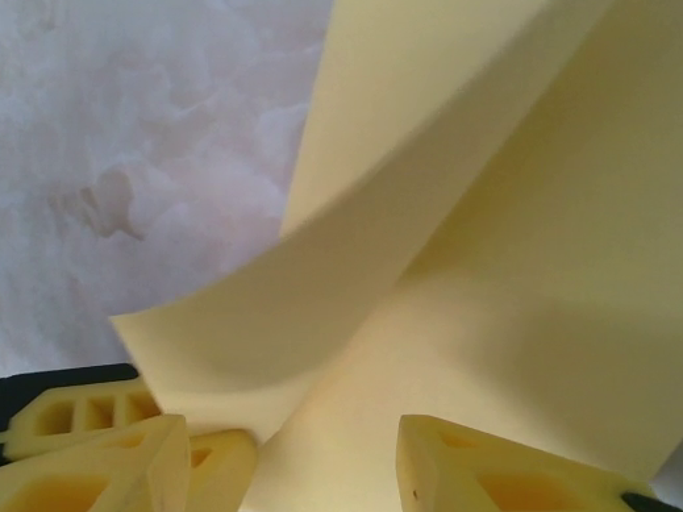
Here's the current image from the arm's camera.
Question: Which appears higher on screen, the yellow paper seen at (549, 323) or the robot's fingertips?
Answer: The yellow paper seen at (549, 323) is higher in the photo.

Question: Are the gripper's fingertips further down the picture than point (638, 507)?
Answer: No.

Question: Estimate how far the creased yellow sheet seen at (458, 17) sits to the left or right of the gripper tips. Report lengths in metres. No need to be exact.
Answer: That's 0.03m right.

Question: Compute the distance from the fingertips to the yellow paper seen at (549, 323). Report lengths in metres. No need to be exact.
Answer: It measures 0.05m.

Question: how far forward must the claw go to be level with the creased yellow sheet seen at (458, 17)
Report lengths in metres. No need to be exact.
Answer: The creased yellow sheet seen at (458, 17) is 0.04m ahead.

